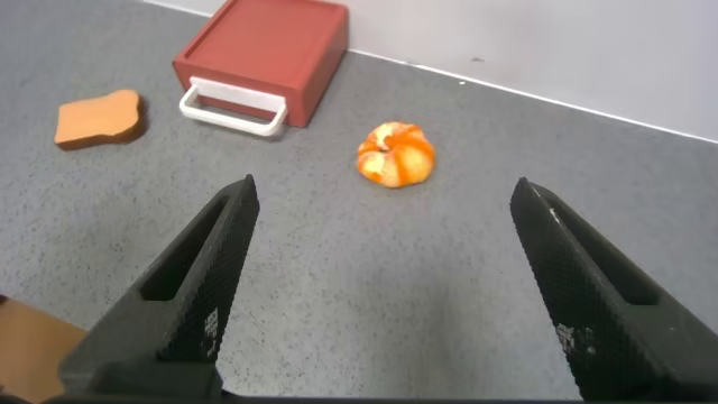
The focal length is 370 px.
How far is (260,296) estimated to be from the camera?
41.9cm

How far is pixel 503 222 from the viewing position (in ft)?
1.564

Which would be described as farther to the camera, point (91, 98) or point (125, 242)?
point (91, 98)

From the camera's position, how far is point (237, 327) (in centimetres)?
40.1

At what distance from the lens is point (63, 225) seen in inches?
18.17

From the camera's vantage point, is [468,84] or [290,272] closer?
[290,272]

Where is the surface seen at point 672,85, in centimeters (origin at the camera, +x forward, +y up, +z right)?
(51.7, 17.2, 45.4)

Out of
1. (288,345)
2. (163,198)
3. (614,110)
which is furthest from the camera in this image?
(614,110)

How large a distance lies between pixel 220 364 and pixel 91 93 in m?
0.496

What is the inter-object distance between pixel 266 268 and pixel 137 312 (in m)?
0.374

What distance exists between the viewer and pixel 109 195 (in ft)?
1.590

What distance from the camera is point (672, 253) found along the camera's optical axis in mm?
458

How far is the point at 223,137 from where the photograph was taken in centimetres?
54.2

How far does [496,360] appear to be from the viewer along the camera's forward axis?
387 mm

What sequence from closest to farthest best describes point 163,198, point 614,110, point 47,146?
1. point 163,198
2. point 47,146
3. point 614,110

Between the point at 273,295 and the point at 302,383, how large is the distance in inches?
3.95

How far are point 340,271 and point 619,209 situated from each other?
1.274 feet

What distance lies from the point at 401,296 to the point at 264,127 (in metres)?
0.286

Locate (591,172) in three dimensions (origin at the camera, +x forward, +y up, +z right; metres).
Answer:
(0.524, 0.049, 0.341)

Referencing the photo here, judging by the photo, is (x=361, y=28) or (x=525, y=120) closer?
(x=525, y=120)

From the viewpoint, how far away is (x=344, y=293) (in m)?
0.423

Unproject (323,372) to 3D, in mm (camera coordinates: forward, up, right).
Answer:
(379, -173, -34)

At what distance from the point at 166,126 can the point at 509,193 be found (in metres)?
0.514
